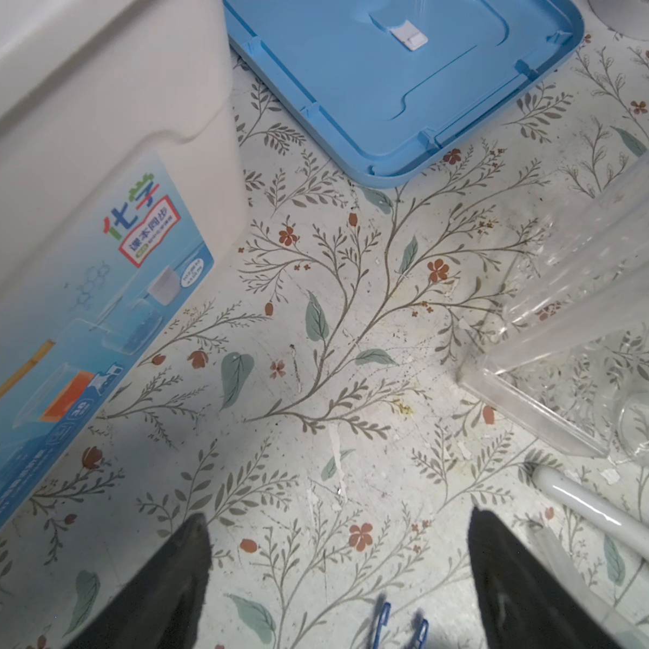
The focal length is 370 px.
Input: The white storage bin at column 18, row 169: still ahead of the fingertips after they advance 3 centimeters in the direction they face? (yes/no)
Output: Yes
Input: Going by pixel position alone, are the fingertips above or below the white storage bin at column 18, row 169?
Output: Below
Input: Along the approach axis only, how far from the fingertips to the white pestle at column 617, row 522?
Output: 7.0 centimeters
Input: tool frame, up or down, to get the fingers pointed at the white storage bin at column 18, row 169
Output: Up
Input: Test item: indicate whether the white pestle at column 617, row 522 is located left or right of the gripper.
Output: Right
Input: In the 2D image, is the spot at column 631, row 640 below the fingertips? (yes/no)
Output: Yes
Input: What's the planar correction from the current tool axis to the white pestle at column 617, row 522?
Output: 15.4 centimeters to the right, 9.2 centimeters down
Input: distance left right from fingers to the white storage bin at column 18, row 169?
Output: 8.2 centimeters to the left
